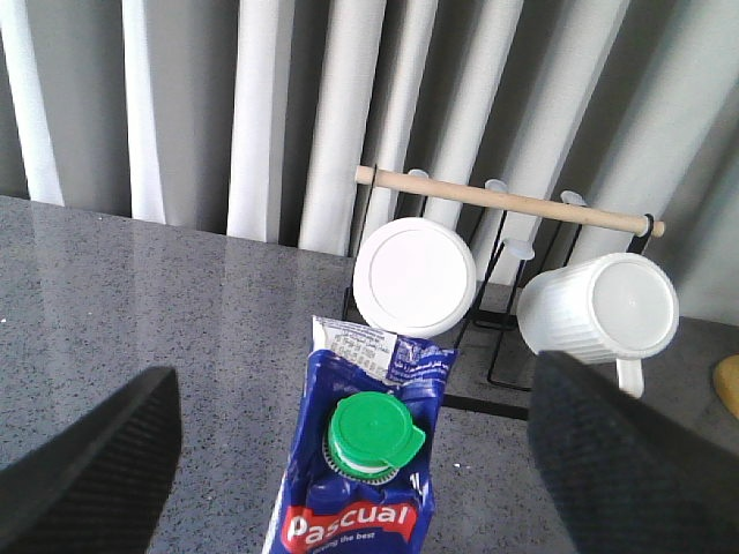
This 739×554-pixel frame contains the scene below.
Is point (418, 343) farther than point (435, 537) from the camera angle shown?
No

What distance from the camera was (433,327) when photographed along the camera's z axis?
390mm

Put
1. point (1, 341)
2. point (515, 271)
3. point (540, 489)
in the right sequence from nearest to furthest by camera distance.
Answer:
point (540, 489)
point (1, 341)
point (515, 271)

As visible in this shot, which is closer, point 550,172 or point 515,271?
point 550,172

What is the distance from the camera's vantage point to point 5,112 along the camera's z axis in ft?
2.00

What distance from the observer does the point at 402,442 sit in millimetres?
210

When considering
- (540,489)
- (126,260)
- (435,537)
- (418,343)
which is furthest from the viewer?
(126,260)

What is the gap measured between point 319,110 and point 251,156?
0.299ft

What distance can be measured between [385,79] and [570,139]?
18.4 cm

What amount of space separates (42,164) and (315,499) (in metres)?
0.55

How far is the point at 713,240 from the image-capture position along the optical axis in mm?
617

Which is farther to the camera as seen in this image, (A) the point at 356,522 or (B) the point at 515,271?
(B) the point at 515,271

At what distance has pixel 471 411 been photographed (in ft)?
1.59

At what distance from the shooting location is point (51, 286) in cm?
53.0

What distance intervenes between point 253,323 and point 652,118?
0.41 meters

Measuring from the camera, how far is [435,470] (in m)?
0.43

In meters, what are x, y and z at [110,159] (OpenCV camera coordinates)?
(-0.287, -0.101, 0.629)

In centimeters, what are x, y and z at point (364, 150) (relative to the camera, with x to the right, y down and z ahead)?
(-0.6, -10.2, 57.2)

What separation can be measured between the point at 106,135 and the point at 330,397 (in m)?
0.51

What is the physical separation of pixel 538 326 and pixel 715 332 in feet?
1.11

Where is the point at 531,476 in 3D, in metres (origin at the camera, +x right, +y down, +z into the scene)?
(0.125, 0.174, 0.443)

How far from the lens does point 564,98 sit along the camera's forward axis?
1.665ft

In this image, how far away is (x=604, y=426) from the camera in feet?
0.27
